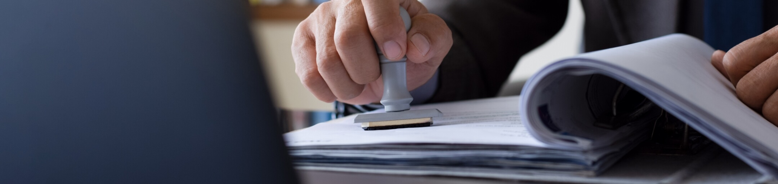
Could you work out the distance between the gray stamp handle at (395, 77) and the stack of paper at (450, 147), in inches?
7.1 in
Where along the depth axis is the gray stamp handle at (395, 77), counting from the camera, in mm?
510 mm
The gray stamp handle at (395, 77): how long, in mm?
86 mm
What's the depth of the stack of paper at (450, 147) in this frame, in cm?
33.9 cm
